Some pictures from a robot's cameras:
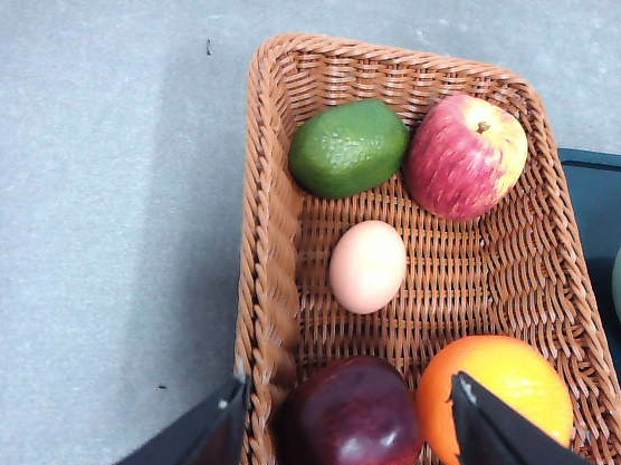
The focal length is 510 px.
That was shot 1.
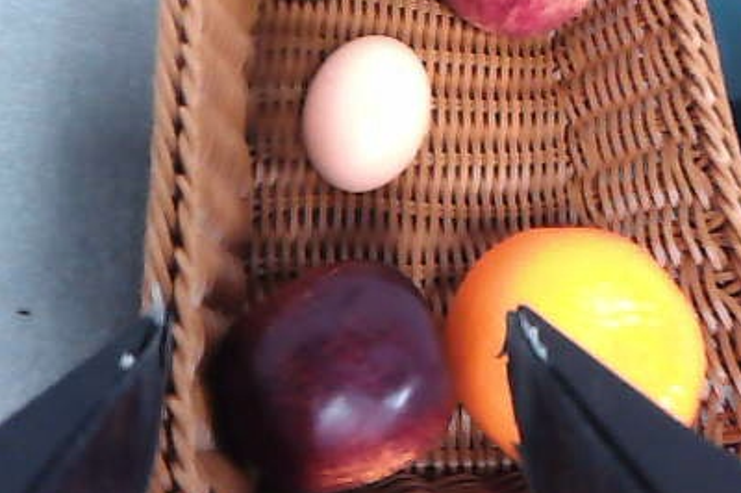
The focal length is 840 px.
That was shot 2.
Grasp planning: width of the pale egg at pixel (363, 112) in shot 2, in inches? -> 1.8 inches
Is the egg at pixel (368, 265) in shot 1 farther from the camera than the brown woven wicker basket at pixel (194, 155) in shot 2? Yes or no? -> yes
